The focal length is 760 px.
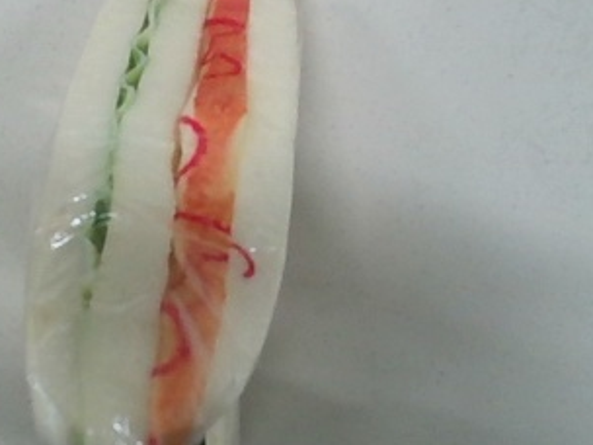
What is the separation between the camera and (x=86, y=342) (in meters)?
0.13

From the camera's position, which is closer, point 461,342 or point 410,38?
point 410,38

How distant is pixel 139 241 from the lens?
0.14 metres

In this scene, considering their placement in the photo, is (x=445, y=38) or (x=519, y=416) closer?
(x=445, y=38)

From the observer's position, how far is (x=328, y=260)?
0.729 ft

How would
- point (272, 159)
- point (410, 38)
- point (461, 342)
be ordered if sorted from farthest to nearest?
point (461, 342) > point (410, 38) > point (272, 159)

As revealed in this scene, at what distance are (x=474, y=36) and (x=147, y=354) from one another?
0.13 metres

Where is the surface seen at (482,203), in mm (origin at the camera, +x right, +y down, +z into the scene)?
(52, -6, 222)

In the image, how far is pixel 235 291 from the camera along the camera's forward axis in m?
0.14

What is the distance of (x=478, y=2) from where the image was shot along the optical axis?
209mm

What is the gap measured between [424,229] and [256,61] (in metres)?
0.07

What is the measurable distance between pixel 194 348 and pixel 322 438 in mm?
109

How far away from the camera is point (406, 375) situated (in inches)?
9.13

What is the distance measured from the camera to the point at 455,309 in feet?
0.75

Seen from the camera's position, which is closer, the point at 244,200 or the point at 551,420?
the point at 244,200

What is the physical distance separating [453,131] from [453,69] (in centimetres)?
1.7

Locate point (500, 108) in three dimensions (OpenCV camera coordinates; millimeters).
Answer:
(55, -32, 216)

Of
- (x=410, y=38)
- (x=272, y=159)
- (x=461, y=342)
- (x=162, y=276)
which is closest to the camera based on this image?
(x=162, y=276)

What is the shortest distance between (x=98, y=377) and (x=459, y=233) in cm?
12.5

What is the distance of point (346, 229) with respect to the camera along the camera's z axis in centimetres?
22.0

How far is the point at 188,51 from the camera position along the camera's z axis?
0.18 m

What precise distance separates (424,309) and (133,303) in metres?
0.11

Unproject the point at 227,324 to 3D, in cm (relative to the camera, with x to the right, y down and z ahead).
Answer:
(-1.3, 1.9, 14.2)
